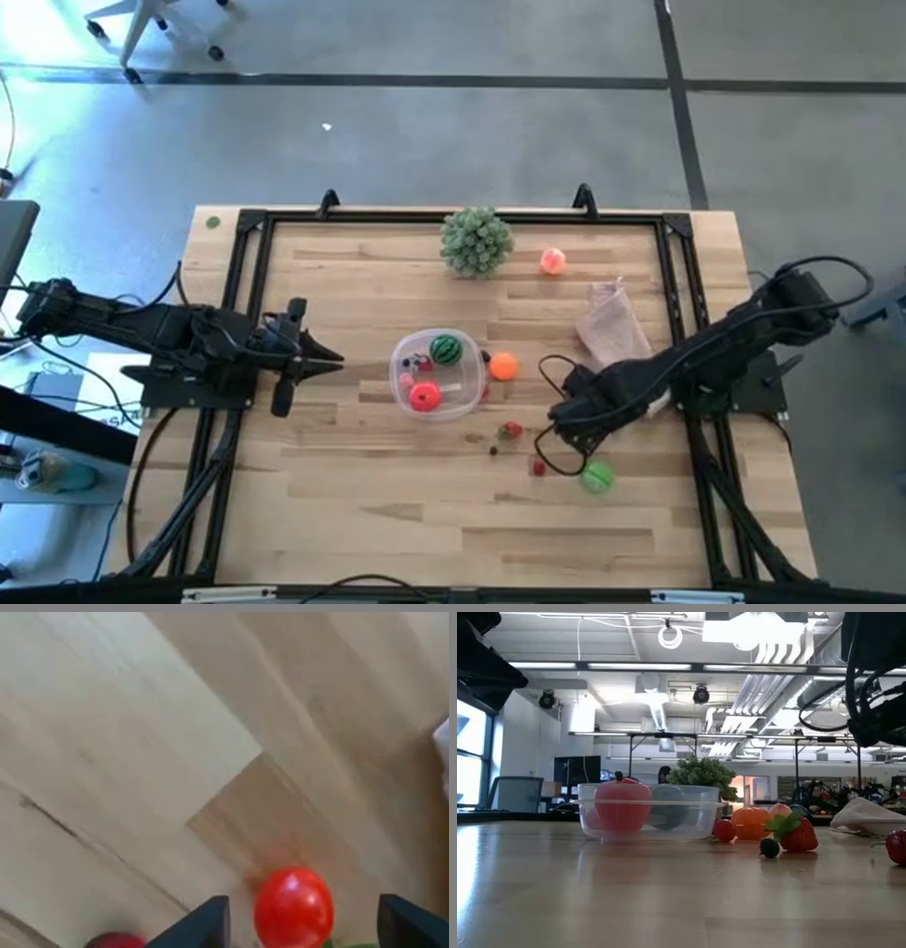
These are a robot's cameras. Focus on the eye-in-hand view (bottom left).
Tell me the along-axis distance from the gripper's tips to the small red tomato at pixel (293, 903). About 0.012m, forward only.
